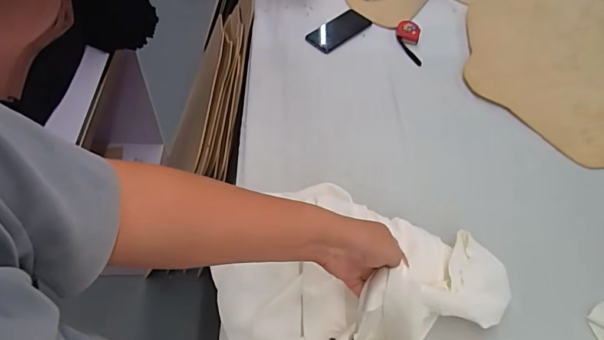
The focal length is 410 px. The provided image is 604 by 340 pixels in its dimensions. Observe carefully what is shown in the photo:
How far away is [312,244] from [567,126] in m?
0.630

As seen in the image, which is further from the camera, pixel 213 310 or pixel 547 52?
pixel 213 310

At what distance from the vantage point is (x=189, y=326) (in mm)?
1279

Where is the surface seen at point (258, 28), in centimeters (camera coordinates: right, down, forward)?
(-10.2, -32.7, 95.2)

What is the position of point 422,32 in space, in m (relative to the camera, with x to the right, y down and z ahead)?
(0.271, -0.310, 0.929)

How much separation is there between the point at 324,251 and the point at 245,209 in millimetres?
101

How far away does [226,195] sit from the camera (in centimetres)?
40.8

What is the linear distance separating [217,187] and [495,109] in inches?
25.29

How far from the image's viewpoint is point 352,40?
92.0 cm

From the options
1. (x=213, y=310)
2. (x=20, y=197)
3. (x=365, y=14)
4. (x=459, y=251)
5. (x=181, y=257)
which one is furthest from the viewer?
(x=213, y=310)

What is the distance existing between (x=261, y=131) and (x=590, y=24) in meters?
0.816

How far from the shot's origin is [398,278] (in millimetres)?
503

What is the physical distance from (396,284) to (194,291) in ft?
3.231

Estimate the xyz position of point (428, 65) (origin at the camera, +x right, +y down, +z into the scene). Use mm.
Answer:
(274, -226, 891)

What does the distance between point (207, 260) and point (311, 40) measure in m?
0.645

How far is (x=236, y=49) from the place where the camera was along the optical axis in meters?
0.971

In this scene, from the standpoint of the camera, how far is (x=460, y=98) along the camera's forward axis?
84.0 cm

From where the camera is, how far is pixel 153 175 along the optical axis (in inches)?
14.71

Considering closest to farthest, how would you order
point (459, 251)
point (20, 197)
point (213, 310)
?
point (20, 197), point (459, 251), point (213, 310)

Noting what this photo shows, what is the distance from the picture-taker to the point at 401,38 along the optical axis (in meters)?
0.927

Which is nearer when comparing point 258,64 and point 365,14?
point 258,64

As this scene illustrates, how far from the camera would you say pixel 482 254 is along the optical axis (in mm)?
613
